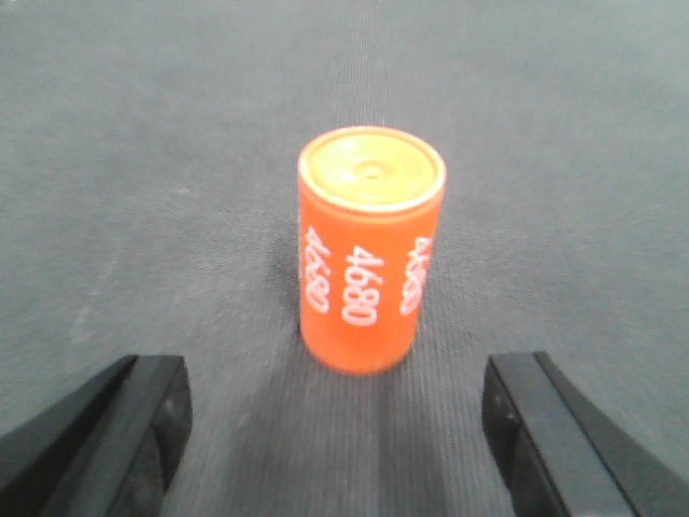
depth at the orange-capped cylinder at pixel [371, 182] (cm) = 14.7
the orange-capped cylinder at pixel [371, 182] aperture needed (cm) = 4.0
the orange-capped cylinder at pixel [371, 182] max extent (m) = 0.084
